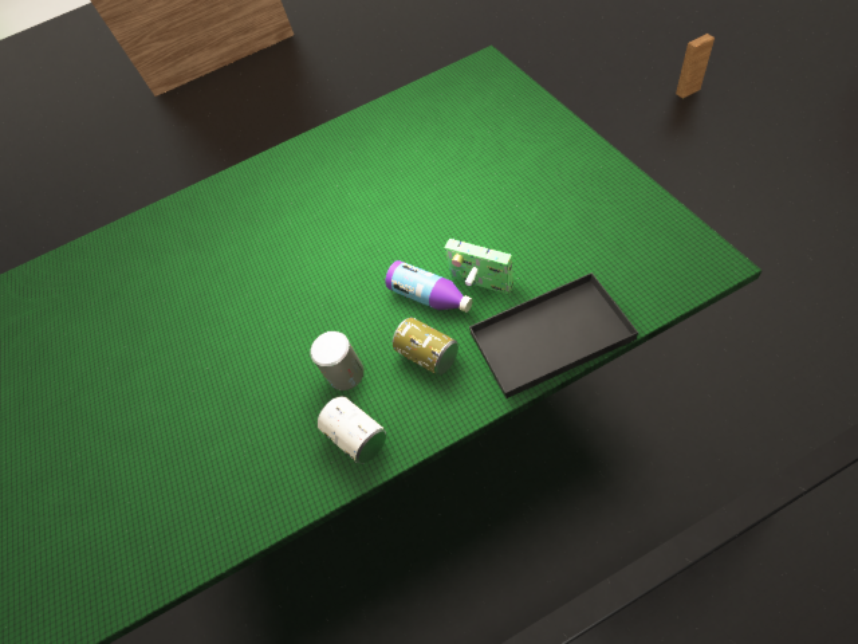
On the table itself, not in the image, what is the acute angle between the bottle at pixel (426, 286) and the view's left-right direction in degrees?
32°.

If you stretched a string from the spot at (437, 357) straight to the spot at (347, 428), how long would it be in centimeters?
20.4 cm.

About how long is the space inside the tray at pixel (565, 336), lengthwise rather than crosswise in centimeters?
26.6 cm.

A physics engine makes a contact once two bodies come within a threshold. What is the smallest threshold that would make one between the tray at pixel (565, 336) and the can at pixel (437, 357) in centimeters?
3.7 cm.

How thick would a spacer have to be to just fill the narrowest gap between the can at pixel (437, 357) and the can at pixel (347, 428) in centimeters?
13.1 cm.

